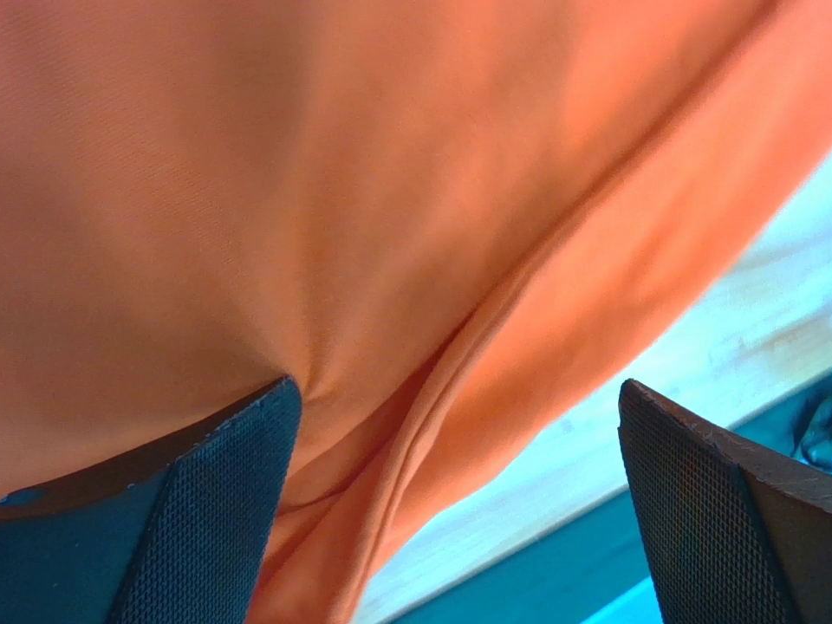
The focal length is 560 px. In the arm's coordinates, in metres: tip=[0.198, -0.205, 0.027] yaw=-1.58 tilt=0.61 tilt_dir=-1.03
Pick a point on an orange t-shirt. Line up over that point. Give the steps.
Orange t-shirt: pixel (401, 202)
Going straight down, the gripper lands at: (410, 340)
Error right in the image ≈ 0.000 m
Error up in the image ≈ 0.044 m
Image right, in the arm's axes = (cos(yaw), sin(yaw)) = (cos(-1.58), sin(-1.58)) = (-0.009, -1.000)
Image up, in the arm's axes = (-sin(yaw), cos(yaw)) = (1.000, -0.009)
Move = error right × image right + error up × image up = 0.000 × (-0.009, -1.000) + 0.044 × (1.000, -0.009) = (0.044, 0.000) m
Target = tip + move = (0.198, -0.205) + (0.044, 0.000) = (0.242, -0.205) m
Distance to move = √(0.044² + 0.000²) = 0.044 m
Lined up already (within 0.02 m)? 0.044 ≥ 0.02, so no
